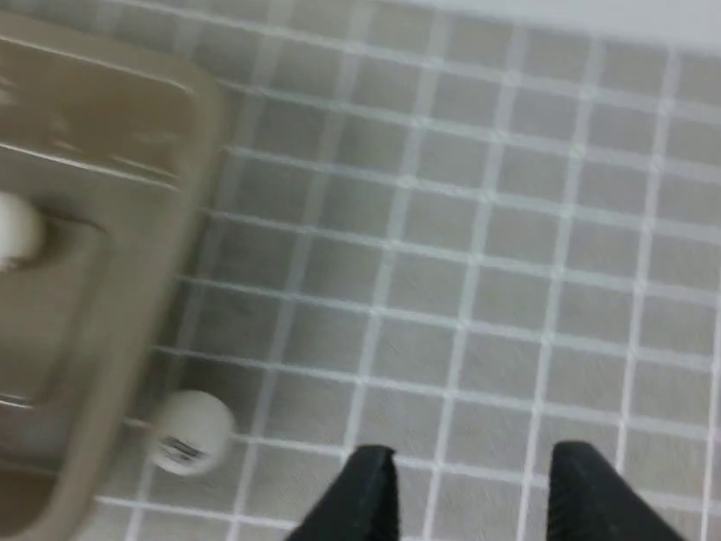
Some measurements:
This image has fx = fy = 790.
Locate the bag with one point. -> I'd need a view that shows the bag, and this one doesn't.
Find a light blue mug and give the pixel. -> I can't spot any light blue mug.
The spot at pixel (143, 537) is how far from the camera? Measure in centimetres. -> 40.2 centimeters
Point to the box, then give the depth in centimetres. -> (135, 318), 34.0 centimeters
